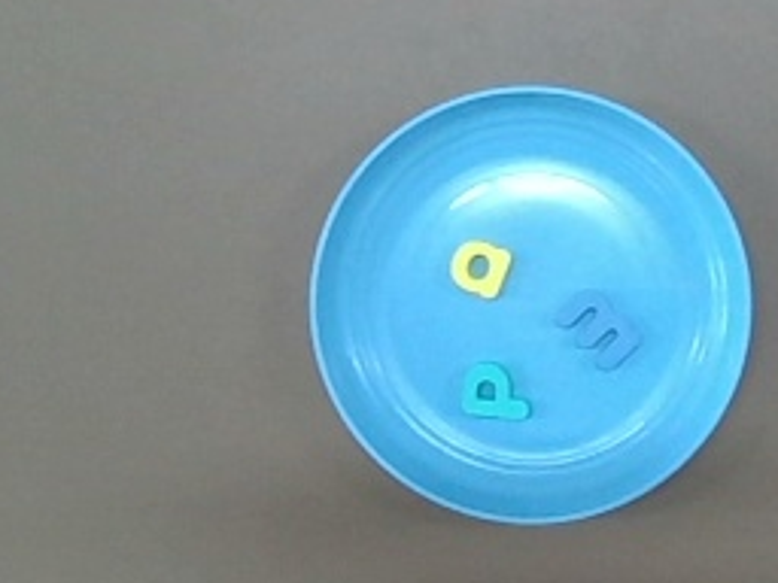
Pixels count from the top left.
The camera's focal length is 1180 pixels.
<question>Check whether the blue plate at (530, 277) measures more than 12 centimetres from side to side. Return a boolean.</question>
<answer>True</answer>
